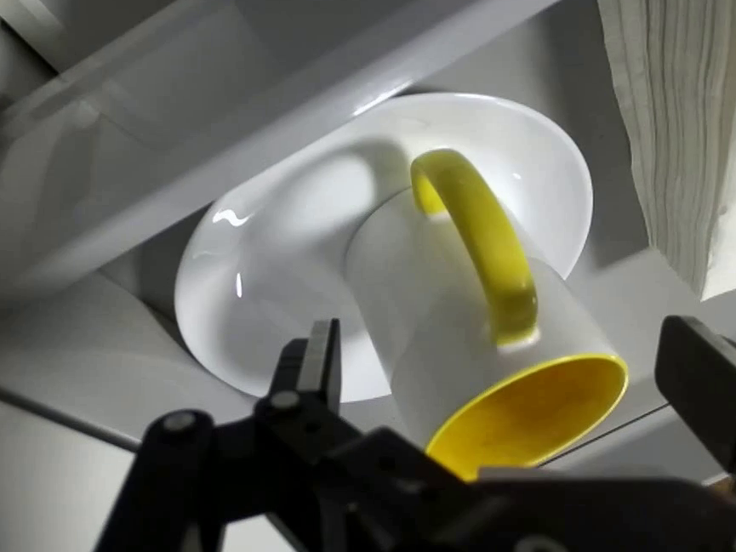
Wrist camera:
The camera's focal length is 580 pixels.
lens-to-plate at (252, 300) distance: 25.6 centimeters
d(point (379, 59), the plate at (252, 300)): 15.3 centimeters
estimated depth of point (465, 115): 20.9 centimeters
range to point (128, 512): 8.8 centimeters
greater camera distance (point (379, 59), point (200, 230)): point (200, 230)
point (193, 276) distance from lens: 22.4 centimeters
farther from viewpoint point (296, 23) vs point (596, 229): point (596, 229)
3D dist point (193, 276) to point (296, 23): 11.3 centimeters
